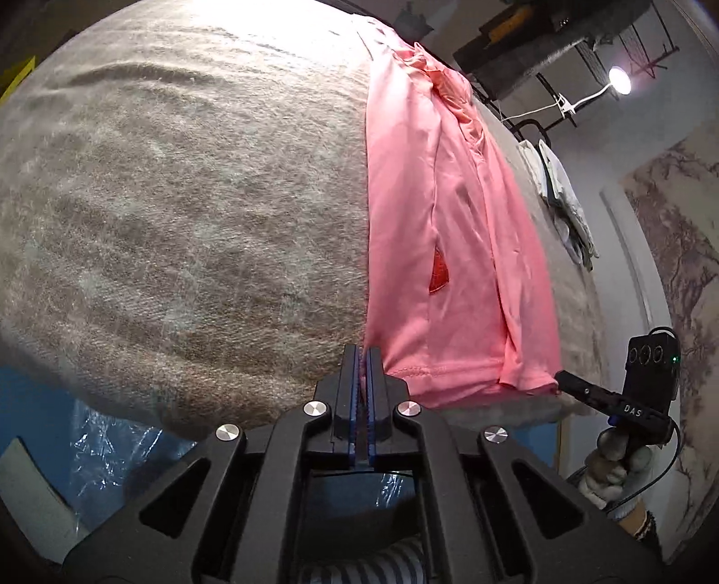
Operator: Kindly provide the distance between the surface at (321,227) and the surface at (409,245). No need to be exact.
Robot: ~5 centimeters.
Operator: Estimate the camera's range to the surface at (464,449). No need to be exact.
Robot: ~6 centimeters.
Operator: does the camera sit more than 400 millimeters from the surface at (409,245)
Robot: No.
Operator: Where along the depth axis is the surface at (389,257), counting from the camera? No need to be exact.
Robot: ~15 centimeters.
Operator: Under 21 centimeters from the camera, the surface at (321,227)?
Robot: Yes.
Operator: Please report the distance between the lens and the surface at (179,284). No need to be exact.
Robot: ~10 centimeters.
